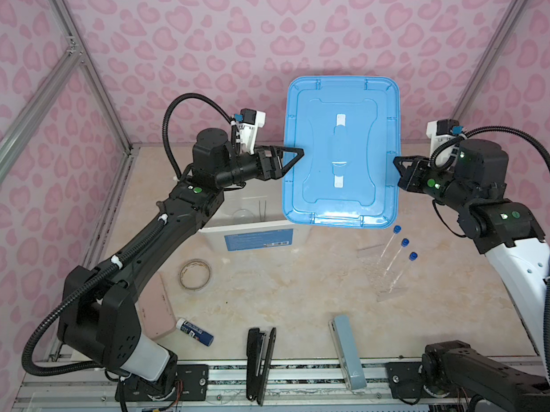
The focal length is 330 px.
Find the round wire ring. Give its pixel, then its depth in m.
(195, 274), 0.921 m
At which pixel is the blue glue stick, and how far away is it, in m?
(182, 324), 0.811 m
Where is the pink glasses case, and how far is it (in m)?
(155, 306), 0.835 m
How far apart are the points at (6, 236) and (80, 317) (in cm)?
41.0
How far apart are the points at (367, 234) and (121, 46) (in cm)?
91.9
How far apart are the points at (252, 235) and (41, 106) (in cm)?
59.0
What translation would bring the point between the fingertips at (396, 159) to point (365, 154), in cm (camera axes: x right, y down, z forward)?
-6.4, -1.2, 0.8
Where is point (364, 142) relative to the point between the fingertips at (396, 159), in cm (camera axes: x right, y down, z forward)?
-6.5, -3.8, 1.5
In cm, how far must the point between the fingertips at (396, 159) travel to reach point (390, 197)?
8.3
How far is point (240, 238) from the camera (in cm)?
87.9
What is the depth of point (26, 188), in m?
0.784
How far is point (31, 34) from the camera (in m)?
0.794
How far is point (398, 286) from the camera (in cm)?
88.5
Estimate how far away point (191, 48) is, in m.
0.986
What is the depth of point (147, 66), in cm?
102.5
